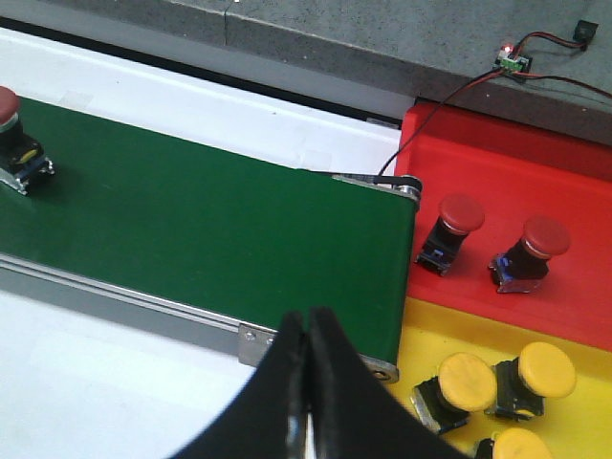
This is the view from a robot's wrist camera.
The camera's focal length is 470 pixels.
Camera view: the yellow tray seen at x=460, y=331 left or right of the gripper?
Right.
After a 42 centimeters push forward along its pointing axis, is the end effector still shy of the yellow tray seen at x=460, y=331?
No.
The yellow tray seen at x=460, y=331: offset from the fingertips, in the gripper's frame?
Right 12.7 centimeters, down 15.7 centimeters, forward 24.1 centimeters.
